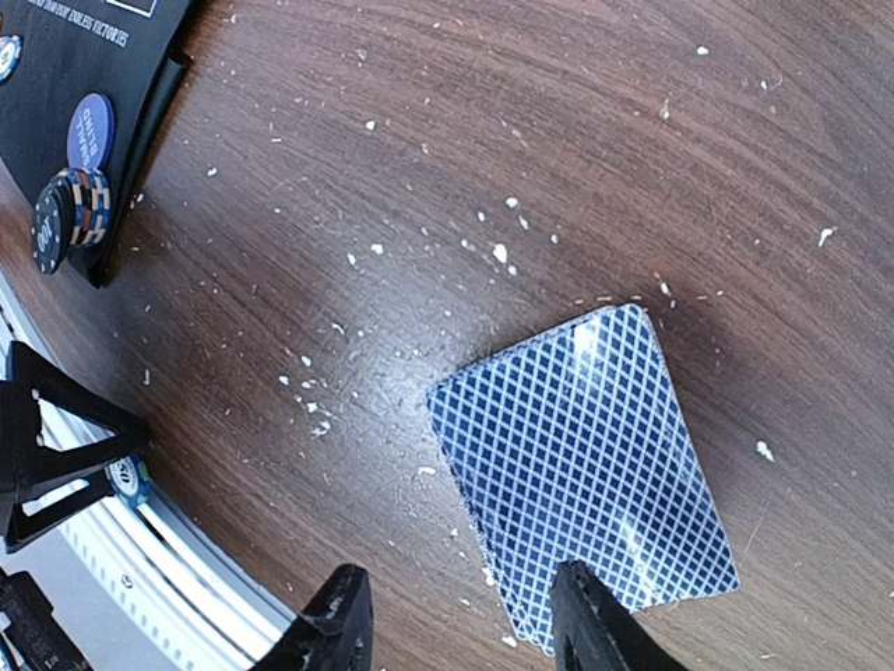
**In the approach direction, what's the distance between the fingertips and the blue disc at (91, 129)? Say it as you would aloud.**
One hundred forty-two millimetres

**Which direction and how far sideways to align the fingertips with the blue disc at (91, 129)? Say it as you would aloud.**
Left one hundred eighty-seven millimetres

